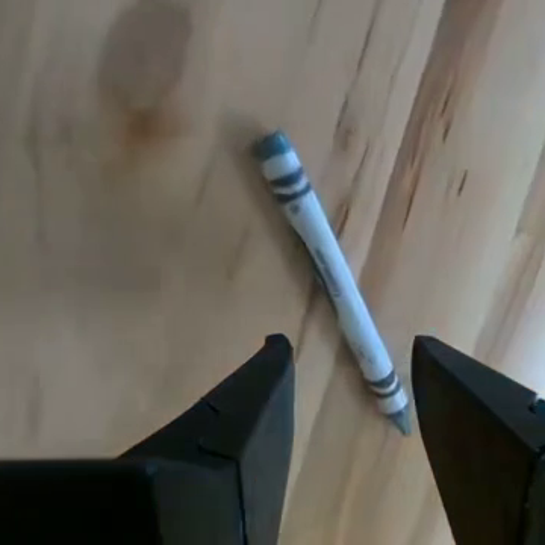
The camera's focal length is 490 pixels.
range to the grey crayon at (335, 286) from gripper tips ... 26 mm
